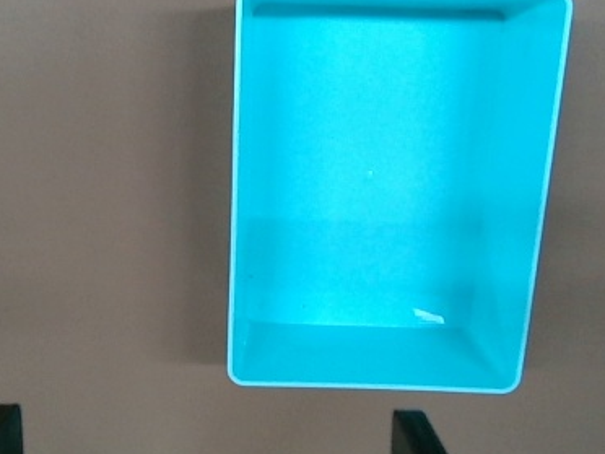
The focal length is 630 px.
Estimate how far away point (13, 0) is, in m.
0.559
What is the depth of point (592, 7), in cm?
55.6
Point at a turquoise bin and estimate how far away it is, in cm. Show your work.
Pixel: (397, 111)
Opposite edges: (232, 180), (548, 190)
Size in the image = sqrt((548 - 232)^2 + (190 - 180)^2) = 316 px
Real size: about 26.9 cm
Depth = focal length * real size / size in the image = 630 * 26.9 / 316 = 53.6 cm
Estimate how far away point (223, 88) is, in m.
0.574
